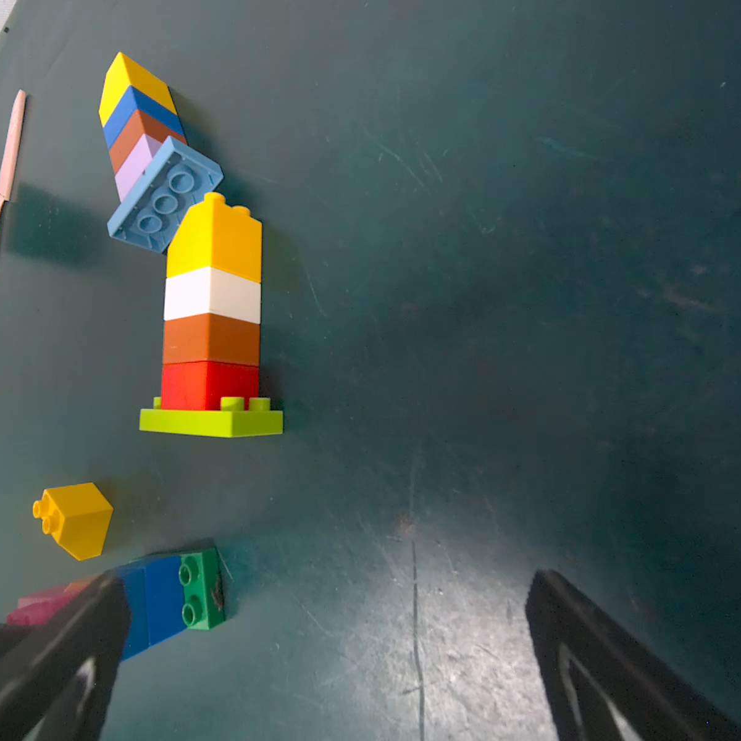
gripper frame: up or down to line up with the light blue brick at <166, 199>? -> up
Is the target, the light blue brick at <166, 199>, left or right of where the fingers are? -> left
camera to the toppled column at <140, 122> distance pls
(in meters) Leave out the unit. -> 0.228
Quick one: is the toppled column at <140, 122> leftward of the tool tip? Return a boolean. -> true
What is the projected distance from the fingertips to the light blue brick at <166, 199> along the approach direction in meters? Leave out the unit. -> 0.184
